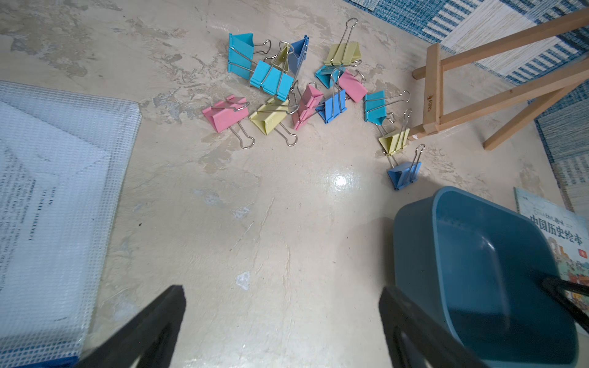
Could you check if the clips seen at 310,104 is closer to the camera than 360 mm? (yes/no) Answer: yes
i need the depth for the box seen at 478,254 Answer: approx. 326 mm
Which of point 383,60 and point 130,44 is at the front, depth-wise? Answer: point 130,44
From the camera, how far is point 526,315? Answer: approx. 295 mm
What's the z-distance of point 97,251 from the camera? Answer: approx. 188 mm
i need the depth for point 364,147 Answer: approx. 332 mm
